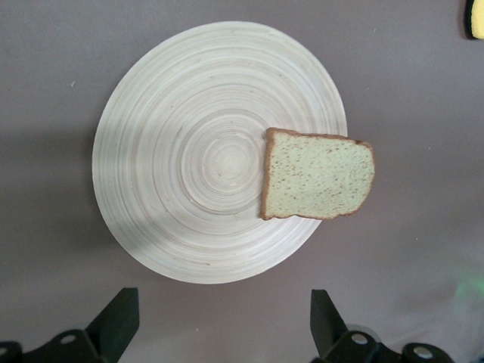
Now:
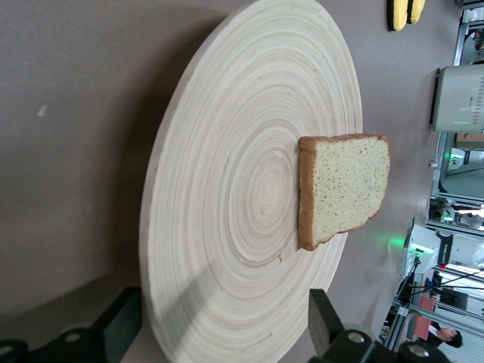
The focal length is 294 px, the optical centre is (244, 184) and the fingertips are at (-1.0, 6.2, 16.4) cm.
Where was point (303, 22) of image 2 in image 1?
[252, 39]
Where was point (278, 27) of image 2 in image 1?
[223, 44]
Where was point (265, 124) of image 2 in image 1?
[224, 110]
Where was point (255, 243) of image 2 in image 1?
[209, 194]
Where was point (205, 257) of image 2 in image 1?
[152, 184]
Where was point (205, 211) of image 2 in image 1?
[155, 155]
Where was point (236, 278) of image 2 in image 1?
[183, 210]
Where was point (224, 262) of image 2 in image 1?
[172, 194]
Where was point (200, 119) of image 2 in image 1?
[145, 97]
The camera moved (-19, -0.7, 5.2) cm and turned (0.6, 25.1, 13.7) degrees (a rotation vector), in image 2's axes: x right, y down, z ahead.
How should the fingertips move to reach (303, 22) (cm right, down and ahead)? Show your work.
Same point in image 1: (252, 39)
Lens distortion: small
Corrected for the turn = (252, 39) rotated by (-0.6, -25.1, -13.7) degrees = (77, 45)
Parallax in x = 77 - 303 = -226 px
Pixels from centre = 77 - 244 = -167 px
Depth = (focal length * move right - pixels from centre * move ahead) / parallax = (294 * (-19) - (-167) * 5.2) / (-226) = (-5586 - (-868.4)) / (-226) = -4717.6 / (-226) = 20.9 cm
Right of the camera ≈ 4.3 cm
Down from the camera ≈ -11.7 cm
Offset = (right, down, depth) - fingertips = (4.3, -11.7, 20.9) - (-1.0, 6.2, 16.4) = (5.3, -17.9, 4.5) cm
If I closed now, would that point be between the fingertips? no
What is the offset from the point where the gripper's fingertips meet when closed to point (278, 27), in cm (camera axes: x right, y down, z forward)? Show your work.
Same point in image 1: (223, 44)
Lens distortion: small
Corrected for the turn = (223, 44) rotated by (-0.6, -25.1, -13.7) degrees = (41, 52)
Parallax in x = 41 - 278 = -237 px
Pixels from centre = 41 - 244 = -203 px
Depth = (focal length * move right - pixels from centre * move ahead) / parallax = (294 * (-19) - (-203) * 5.2) / (-237) = (-5586 - (-1055.6)) / (-237) = -4530.4 / (-237) = 19.1 cm
Right of the camera = (x - centre x) * depth / focal length = (278 - 244) * 19.1 / 294 = 2.2 cm
Down from the camera = (y - centre y) * depth / focal length = (27 - 184) * 19.1 / 294 = -10.2 cm
Offset = (right, down, depth) - fingertips = (2.2, -10.2, 19.1) - (-1.0, 6.2, 16.4) = (3.2, -16.4, 2.7) cm
If I closed now, would that point be between the fingertips? no
